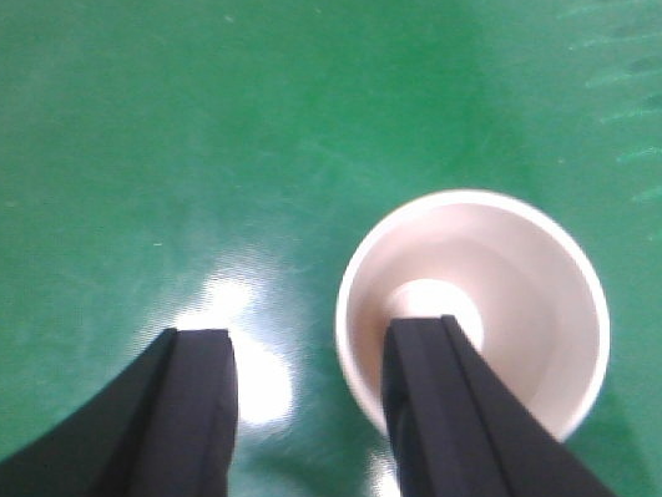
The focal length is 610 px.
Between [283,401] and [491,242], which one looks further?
[283,401]

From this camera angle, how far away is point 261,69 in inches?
12.35

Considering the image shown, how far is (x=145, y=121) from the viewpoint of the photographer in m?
0.311

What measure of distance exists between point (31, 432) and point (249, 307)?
0.113 m

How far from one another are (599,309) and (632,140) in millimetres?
150

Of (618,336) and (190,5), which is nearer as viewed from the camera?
(618,336)

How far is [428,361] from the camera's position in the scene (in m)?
0.097

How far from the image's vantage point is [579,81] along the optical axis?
305 mm

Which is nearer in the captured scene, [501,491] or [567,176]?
[501,491]

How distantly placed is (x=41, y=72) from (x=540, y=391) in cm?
28.5

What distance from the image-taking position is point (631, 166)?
0.973 feet

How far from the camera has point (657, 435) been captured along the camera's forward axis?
0.908ft

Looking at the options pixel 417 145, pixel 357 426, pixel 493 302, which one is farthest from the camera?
pixel 417 145

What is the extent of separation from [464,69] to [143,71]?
0.544 ft

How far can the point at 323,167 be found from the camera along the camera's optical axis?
303 millimetres

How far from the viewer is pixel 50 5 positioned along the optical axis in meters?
0.326

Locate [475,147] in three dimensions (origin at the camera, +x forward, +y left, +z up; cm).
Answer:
(30.1, -7.1, 5.0)

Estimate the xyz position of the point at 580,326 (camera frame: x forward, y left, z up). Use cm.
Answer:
(19.1, -7.5, -2.3)

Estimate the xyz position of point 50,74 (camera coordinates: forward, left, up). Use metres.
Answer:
(0.319, 0.149, 0.093)

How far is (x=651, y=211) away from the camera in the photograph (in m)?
0.293

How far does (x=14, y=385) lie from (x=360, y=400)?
19.1 centimetres

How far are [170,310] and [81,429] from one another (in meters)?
0.220

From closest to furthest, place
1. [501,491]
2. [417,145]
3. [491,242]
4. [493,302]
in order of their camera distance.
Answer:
[501,491] → [491,242] → [493,302] → [417,145]
